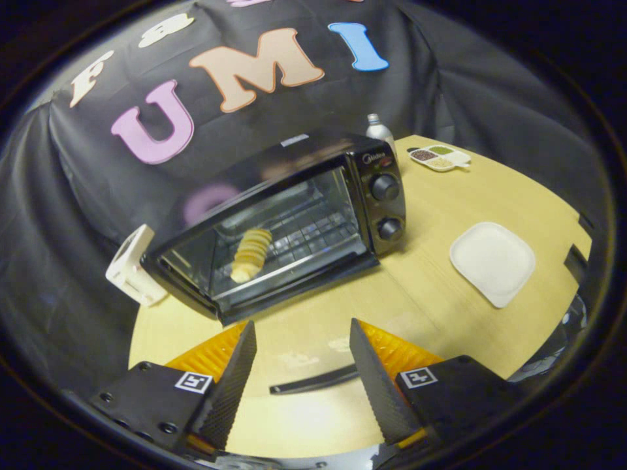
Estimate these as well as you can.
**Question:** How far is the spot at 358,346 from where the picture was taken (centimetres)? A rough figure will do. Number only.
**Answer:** 11

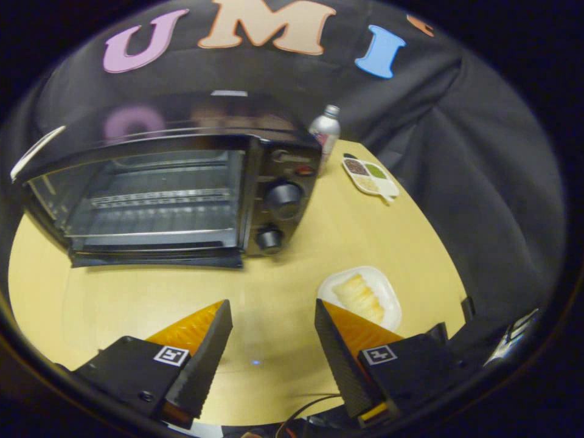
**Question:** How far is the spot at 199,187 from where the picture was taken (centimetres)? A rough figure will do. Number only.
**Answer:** 31

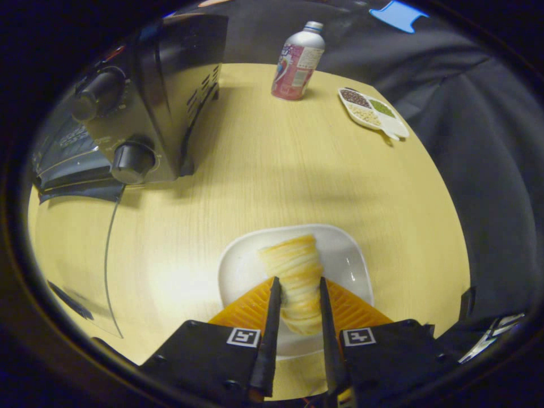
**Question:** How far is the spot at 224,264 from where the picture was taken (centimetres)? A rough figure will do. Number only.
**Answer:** 15

